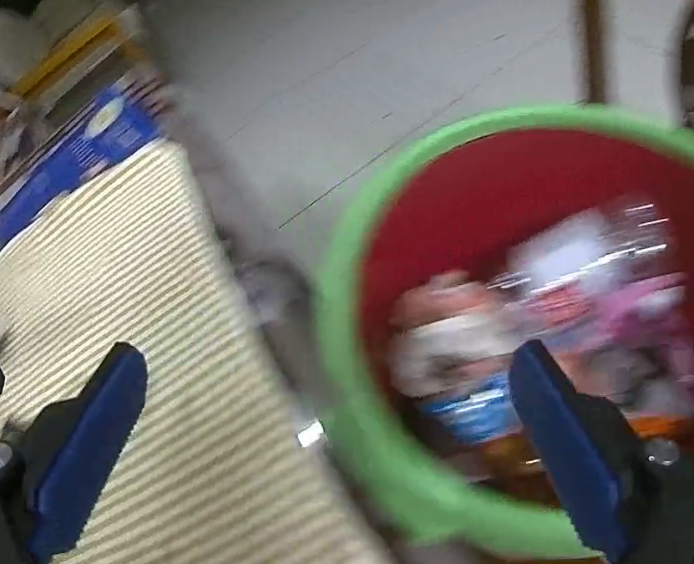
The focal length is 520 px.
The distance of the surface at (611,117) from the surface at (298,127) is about 156.4 centimeters.
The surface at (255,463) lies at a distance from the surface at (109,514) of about 11.7 centimeters.
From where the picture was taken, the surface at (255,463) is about 27.4 centimeters away.
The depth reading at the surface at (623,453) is 7.9 centimeters.
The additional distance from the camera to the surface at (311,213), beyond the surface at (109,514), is 117.6 centimeters.
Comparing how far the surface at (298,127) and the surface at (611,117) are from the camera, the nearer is the surface at (611,117).
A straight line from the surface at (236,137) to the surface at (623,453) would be 190.3 centimeters long.
